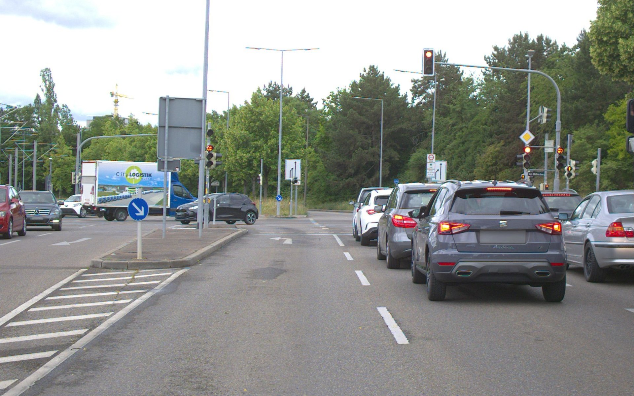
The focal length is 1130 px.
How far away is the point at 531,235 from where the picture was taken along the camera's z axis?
1365 cm

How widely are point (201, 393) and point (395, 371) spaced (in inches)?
68.6

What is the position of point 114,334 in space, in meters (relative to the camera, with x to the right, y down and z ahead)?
(-1.98, 1.38, 11.21)

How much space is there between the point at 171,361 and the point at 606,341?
170 inches

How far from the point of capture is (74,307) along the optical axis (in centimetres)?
1344

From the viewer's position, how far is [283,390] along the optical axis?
8.37 meters

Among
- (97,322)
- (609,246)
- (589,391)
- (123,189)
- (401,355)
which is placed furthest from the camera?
(123,189)

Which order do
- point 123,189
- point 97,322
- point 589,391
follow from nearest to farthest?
1. point 589,391
2. point 97,322
3. point 123,189

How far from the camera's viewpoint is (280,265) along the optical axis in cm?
2120

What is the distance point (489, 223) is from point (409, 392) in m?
5.63

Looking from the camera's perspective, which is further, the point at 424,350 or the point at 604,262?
the point at 604,262

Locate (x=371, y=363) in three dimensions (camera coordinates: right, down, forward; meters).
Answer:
(0.48, 1.42, 9.56)

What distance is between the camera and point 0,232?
3173 centimetres

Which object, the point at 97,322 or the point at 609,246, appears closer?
the point at 97,322

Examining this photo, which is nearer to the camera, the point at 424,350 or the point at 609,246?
the point at 424,350

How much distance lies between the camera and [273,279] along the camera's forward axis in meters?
17.9

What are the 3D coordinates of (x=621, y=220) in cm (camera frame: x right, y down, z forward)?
(454, 39, 1676)

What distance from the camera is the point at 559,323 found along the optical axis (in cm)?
1246

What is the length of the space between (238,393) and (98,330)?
11.9 feet

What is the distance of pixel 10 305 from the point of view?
44.7 feet

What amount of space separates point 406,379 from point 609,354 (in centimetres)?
236

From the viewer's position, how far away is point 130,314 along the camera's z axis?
42.2ft

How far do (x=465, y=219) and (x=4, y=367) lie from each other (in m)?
6.42
